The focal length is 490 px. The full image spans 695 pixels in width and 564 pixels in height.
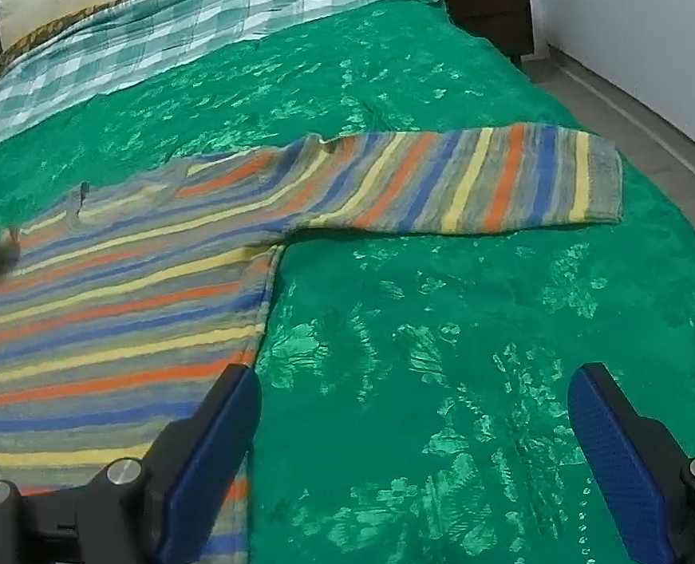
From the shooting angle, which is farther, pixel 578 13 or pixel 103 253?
pixel 578 13

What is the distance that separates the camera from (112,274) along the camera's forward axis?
15.66 inches

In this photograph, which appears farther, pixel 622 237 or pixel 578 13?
pixel 578 13

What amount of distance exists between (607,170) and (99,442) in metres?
0.373

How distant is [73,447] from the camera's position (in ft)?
0.847

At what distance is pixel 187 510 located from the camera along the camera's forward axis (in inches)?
2.92

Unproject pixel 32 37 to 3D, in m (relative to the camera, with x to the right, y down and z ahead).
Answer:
(-1.281, -0.909, 1.472)

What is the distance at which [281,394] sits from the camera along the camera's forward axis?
254 mm

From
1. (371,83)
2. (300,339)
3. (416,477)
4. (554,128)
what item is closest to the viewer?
(416,477)

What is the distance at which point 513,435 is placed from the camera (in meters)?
0.195

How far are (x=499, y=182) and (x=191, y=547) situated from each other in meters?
0.308

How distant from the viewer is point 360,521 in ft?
0.618

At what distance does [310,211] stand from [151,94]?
74.4 cm

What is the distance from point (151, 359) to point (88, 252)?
0.661 ft

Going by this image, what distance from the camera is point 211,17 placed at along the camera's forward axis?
1302 mm

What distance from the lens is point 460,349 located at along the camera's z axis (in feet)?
0.788

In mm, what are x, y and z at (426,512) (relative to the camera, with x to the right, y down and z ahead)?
(29, 94, 182)

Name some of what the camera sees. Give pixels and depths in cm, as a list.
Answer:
- striped sweater (100, 330): 33.7 cm
- green bedspread (483, 409): 21.0 cm
